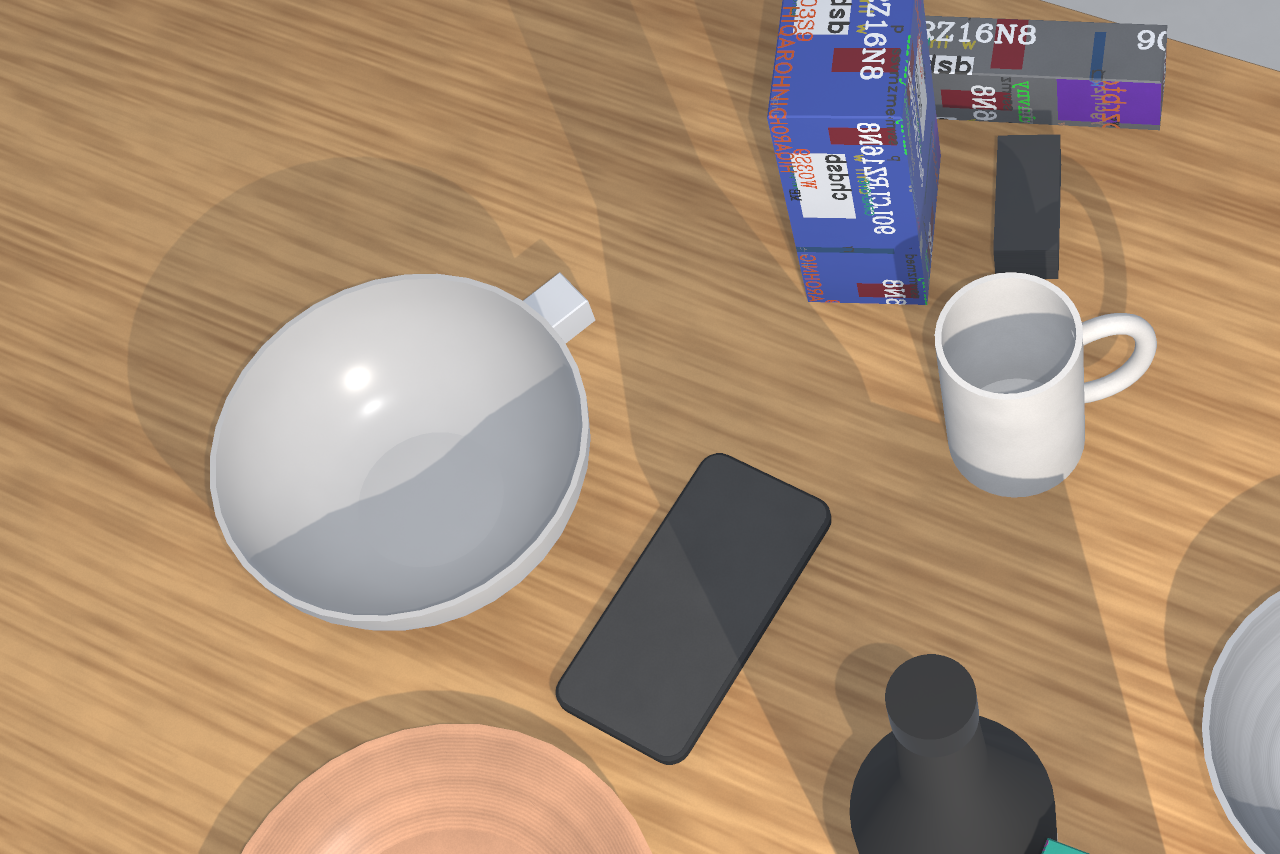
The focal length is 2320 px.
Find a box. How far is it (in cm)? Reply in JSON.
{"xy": [857, 147], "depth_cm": 106.0}
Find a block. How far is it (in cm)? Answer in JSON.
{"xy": [562, 307], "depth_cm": 119.1}
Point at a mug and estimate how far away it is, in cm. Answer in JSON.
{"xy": [1019, 355], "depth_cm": 112.4}
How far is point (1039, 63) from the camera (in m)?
1.183
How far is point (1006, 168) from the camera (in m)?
1.175
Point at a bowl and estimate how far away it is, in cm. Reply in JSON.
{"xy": [401, 452], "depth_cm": 118.8}
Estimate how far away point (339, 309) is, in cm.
116.8
